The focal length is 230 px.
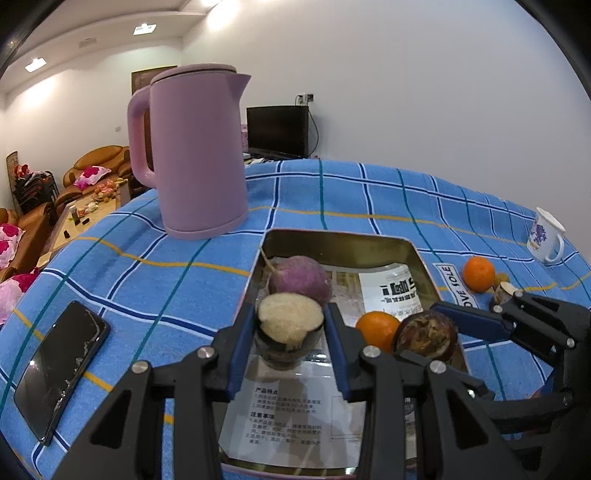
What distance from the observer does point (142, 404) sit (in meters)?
0.05

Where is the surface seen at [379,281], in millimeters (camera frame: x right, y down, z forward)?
(95, 31, 222)

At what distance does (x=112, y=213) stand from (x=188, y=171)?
0.19m

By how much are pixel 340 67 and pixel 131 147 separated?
166.9cm

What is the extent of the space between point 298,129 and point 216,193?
164.7 centimetres

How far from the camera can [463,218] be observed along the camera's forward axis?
34.9 cm

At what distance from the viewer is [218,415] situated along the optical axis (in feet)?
0.37

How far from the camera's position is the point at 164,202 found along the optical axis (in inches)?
10.61

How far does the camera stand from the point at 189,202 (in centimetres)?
26.5

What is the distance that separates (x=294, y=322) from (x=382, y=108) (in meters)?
1.61

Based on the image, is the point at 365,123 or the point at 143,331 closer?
the point at 143,331

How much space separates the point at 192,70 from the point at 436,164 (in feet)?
4.71

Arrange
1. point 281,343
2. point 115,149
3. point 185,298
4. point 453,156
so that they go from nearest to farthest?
point 281,343, point 185,298, point 453,156, point 115,149

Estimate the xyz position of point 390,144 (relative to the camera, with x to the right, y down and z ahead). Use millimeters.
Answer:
(682, -729, 1289)

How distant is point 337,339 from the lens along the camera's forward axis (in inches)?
3.49

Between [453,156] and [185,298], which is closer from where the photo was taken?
[185,298]

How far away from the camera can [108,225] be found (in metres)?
0.26

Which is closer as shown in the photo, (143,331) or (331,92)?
(143,331)

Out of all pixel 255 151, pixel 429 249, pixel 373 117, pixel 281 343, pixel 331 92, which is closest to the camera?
pixel 281 343

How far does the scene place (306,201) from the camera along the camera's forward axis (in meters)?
0.37

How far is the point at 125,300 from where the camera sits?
0.19 meters

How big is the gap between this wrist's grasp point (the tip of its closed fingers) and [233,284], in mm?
101

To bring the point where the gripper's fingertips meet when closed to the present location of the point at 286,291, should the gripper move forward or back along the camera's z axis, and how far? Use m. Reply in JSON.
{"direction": "forward", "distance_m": 0.029}

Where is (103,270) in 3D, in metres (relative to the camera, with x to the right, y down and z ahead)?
(-0.228, 0.022, 0.207)

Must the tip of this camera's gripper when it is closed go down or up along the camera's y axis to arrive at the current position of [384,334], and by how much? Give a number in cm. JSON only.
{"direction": "down", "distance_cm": 2.1}

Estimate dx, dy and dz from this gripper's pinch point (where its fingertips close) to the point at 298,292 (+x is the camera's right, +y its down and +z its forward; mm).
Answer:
(7, -7, 27)

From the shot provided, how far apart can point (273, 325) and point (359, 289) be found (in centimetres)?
13.3
